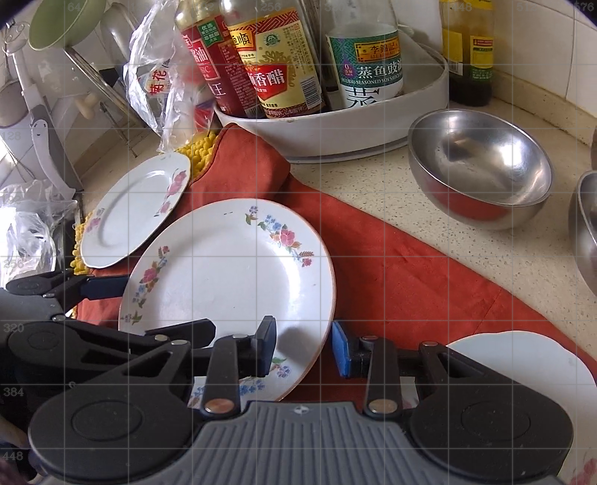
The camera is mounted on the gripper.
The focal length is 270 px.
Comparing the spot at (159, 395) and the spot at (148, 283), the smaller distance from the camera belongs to the spot at (159, 395).
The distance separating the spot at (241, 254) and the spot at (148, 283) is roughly 9 cm.
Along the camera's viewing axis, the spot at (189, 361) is 8 cm out.
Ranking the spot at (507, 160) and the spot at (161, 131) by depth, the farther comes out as the spot at (161, 131).
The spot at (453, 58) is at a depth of 23 cm.
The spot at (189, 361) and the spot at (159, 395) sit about 3 cm from each other.
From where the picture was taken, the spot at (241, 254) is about 19 cm away.
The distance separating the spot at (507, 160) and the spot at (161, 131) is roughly 33 cm.
